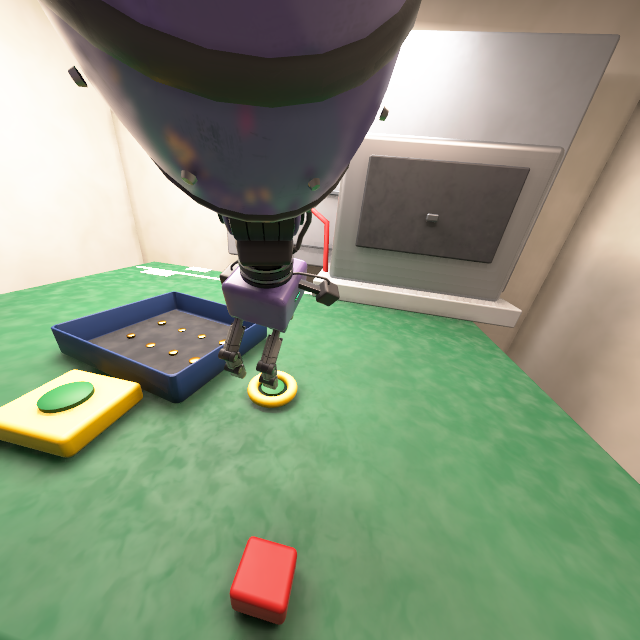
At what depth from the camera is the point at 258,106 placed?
0.215 ft

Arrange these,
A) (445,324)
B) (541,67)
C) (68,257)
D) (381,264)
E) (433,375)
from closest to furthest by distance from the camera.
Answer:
(433,375), (445,324), (381,264), (541,67), (68,257)

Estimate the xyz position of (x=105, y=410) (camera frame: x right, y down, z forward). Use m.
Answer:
(-0.374, 0.158, 0.404)

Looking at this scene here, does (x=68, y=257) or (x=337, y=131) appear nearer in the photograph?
(x=337, y=131)

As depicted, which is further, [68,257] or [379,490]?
[68,257]

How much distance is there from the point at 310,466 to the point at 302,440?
51mm

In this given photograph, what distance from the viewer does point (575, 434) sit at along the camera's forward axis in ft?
1.699

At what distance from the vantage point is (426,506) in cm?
35.5

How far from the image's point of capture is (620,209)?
4.442 ft

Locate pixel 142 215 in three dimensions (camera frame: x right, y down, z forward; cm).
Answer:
(-166.3, -97.9, 216.9)

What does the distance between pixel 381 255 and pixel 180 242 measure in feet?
6.625

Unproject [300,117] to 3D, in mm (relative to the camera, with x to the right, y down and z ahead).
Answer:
(-6, -63, 72)

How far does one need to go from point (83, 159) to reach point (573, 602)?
2977 millimetres

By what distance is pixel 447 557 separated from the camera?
30.3 centimetres

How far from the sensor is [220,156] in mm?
81

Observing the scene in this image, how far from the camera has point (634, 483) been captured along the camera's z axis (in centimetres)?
42.5

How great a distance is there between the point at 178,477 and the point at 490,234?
49.69 inches

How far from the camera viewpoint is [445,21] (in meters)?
1.360

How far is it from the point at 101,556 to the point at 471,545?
1.533ft

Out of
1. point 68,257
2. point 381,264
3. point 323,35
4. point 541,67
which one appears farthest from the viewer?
point 68,257

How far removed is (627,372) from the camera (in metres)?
1.192

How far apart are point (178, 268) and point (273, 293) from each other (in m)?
1.394

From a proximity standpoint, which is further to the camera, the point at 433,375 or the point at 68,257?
the point at 68,257
